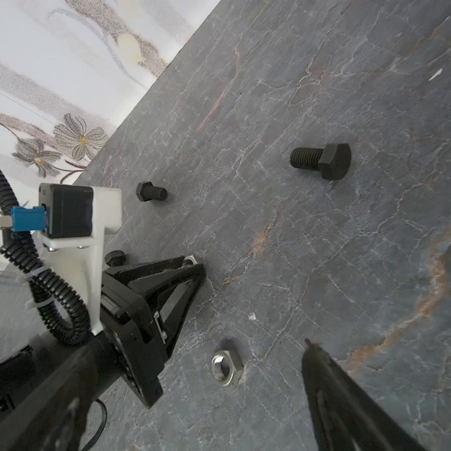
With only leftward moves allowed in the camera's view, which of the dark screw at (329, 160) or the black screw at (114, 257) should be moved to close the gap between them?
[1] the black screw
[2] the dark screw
[2]
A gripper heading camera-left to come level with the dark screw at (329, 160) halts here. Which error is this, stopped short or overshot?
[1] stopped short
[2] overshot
[2]
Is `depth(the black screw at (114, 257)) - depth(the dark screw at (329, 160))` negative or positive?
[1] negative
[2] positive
[2]
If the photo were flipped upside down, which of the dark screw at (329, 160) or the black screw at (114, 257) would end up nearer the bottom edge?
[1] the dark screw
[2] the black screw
[1]
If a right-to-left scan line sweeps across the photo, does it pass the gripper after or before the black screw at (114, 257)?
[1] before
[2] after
[1]
